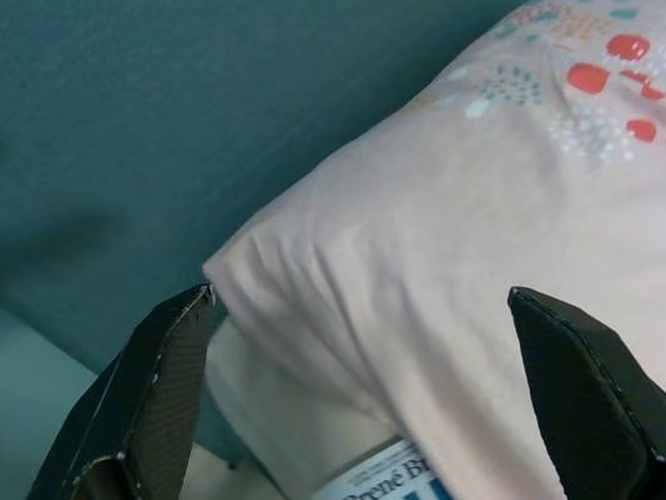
Question: Is it the spot at (260, 251) or the spot at (231, 222) that's farther from the camera? Tell me briefly.
Answer: The more distant is the spot at (231, 222).

Question: Which one is closer up, the spot at (115, 79) or the spot at (282, 464)? Tell me briefly.
Answer: The spot at (115, 79) is closest.

Question: Estimate the camera's range to the spot at (326, 296). Tell me briefly.
Answer: The depth is 0.35 m.

Question: Which lies at the greater depth: the spot at (15, 81) or the spot at (313, 140)? Tell me briefly.
Answer: The spot at (313, 140) is the farther one.

